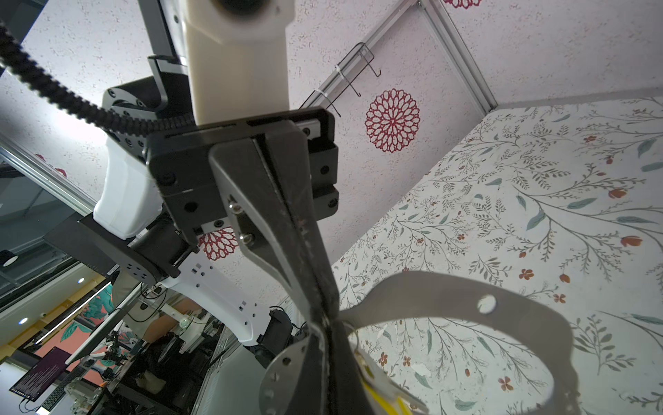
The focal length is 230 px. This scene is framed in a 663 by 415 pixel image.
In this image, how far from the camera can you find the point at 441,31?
2.058 ft

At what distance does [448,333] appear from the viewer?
0.34m

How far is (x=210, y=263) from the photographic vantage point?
414 millimetres

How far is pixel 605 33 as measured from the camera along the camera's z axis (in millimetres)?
386

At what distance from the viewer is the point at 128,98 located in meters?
0.18

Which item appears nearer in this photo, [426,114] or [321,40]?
[321,40]

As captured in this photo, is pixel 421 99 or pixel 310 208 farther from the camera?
pixel 421 99

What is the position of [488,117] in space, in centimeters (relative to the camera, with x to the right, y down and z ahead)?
(44.0, -22.1, 64.3)

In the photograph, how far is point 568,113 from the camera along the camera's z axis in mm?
451

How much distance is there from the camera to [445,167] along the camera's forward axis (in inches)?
24.85

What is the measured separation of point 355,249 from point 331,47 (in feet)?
1.74

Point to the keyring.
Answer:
[380, 392]

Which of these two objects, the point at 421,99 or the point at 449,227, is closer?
the point at 449,227

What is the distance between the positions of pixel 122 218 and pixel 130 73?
0.52m

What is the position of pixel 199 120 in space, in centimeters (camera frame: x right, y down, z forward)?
(-6.8, -4.0, 12.1)

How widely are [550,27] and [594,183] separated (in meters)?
0.31

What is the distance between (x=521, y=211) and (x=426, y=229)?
177 millimetres

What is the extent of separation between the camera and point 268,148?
10.8 cm
